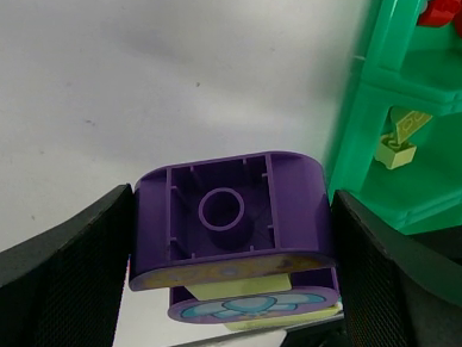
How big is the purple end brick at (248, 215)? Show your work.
True size ~ 5.4 cm
Endpoints: (136, 230), (327, 206)
Size in the image = sqrt((327 - 136)**2 + (230 - 206)**2) = 193 px
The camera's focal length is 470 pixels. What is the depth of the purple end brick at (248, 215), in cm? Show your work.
Distance = focal length * true size / size in the image = 470 * 5.4 / 193 = 13.2 cm
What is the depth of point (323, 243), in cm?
12.3
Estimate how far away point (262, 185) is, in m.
0.137
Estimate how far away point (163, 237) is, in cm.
12.5
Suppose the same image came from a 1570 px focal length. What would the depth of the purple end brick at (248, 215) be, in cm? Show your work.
Distance = focal length * true size / size in the image = 1570 * 5.4 / 193 = 43.9 cm
